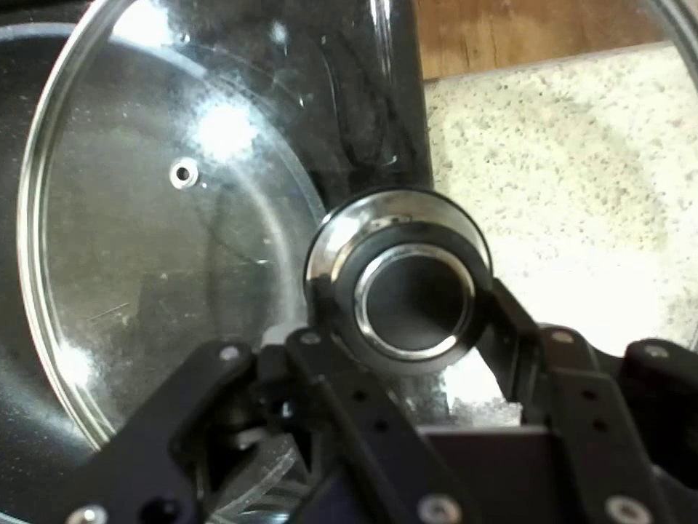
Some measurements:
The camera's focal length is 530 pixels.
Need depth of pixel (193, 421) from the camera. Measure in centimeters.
Approximately 9.4 cm.
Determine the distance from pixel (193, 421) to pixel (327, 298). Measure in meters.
Approximately 0.063 m.
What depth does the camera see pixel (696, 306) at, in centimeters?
Approximately 41.3 cm.
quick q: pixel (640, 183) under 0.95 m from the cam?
Yes.
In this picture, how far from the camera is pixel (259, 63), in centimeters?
Approximately 30.7 cm.
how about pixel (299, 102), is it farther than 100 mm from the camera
Yes.
